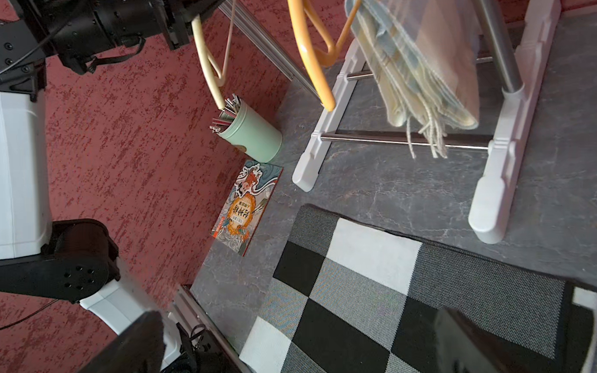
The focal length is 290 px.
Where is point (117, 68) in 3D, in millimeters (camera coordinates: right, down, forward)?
(-437, -268, 682)

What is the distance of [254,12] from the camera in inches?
32.25

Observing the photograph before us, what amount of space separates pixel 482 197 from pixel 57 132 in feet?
2.705

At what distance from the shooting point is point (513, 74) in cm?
37.2

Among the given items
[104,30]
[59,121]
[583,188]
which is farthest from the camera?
[59,121]

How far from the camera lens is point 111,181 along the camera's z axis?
2.356 ft

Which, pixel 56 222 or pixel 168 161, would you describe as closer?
pixel 56 222

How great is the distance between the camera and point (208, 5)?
343 mm

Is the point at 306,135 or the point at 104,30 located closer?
the point at 104,30

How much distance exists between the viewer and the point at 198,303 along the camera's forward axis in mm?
780

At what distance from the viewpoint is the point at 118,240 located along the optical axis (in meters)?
0.753

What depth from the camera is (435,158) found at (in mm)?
497

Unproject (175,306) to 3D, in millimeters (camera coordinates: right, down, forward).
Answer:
(-342, 309, 839)

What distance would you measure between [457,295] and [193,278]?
739 millimetres

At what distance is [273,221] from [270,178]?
12.4cm

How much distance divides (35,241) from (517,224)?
0.589 m

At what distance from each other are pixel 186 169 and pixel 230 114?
7.66 inches

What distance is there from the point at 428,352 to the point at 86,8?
54.9cm

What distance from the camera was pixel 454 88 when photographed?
1.044 feet

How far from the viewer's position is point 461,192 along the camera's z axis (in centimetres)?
44.8

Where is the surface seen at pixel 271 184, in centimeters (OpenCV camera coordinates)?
(-7.0, -0.7, 77.0)

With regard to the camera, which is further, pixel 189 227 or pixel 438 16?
pixel 189 227

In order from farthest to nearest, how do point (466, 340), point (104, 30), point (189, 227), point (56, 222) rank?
1. point (189, 227)
2. point (56, 222)
3. point (104, 30)
4. point (466, 340)
